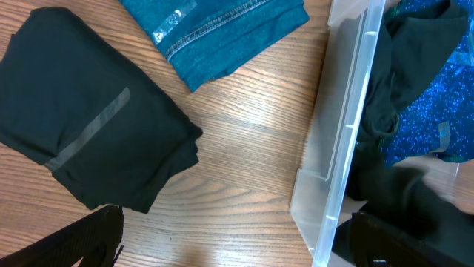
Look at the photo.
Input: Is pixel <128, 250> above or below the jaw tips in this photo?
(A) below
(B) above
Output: (A)
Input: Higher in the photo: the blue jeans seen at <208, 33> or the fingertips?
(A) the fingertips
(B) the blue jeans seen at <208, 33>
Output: (B)
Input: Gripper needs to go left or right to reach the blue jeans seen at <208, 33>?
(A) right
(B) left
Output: (B)
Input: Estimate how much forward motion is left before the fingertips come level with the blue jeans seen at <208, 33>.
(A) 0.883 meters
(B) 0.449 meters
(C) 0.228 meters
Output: (C)
